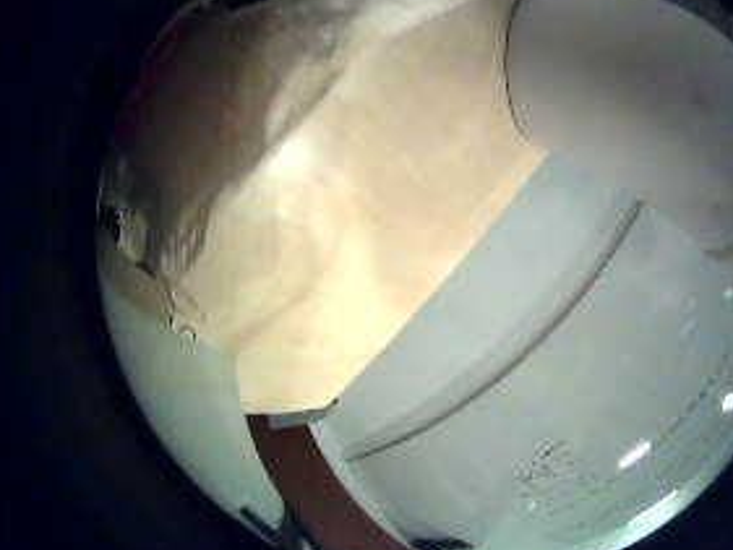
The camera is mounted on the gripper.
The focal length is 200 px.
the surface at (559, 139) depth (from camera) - 0.07 meters
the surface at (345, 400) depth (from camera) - 1.17 meters
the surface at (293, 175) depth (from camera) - 0.10 meters
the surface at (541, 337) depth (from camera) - 0.43 meters
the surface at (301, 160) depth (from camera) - 0.09 meters
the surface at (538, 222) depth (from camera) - 0.44 meters
